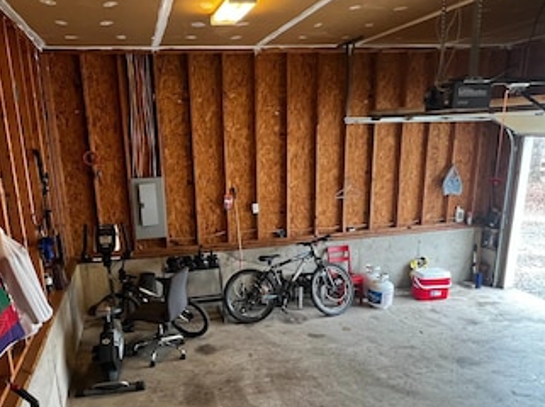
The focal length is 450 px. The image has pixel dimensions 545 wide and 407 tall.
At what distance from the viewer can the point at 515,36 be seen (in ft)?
18.3

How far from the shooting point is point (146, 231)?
5154 millimetres

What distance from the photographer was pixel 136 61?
4.96 meters

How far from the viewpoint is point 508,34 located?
5425mm

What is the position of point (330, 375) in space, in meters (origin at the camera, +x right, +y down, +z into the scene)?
(0.49, 1.54, 3.88)

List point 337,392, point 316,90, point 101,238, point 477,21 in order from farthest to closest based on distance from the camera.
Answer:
point 316,90 > point 101,238 > point 337,392 > point 477,21

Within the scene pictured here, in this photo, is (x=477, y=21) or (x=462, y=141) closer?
(x=477, y=21)

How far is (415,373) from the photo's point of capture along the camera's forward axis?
12.9 ft

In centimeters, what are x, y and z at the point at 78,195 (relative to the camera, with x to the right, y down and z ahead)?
(-226, -8, 495)

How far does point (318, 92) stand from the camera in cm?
567

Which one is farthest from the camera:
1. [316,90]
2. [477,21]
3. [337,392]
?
[316,90]

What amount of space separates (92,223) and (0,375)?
9.95ft

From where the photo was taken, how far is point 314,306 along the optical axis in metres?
5.51

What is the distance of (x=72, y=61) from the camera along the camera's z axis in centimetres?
476

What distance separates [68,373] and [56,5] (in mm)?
2927

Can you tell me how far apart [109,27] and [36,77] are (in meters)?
0.97

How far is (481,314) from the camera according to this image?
5.40 metres

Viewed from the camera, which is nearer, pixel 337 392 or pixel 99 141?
pixel 337 392

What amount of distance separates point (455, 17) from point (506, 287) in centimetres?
376

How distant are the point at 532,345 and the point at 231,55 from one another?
4385mm

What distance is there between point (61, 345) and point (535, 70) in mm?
5900

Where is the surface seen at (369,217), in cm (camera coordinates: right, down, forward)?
(123, 23, 612)

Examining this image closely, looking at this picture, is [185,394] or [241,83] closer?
[185,394]
